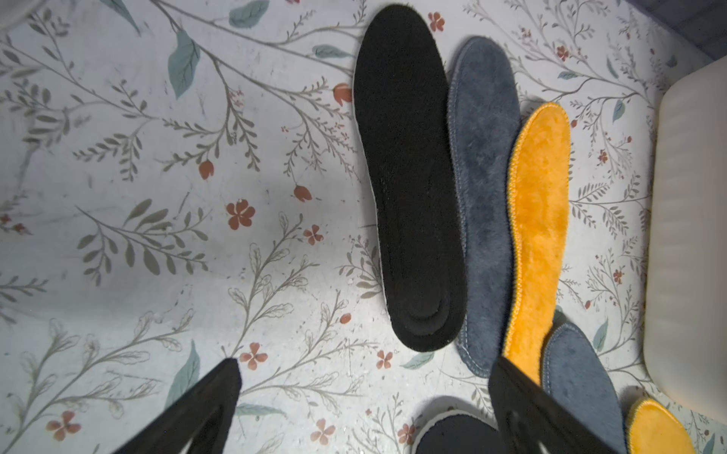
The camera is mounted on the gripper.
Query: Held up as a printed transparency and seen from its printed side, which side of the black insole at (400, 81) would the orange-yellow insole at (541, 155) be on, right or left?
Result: right
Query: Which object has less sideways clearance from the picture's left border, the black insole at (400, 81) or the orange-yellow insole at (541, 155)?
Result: the black insole
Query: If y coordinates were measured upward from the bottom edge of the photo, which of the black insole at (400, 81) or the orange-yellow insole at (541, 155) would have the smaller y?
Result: the orange-yellow insole
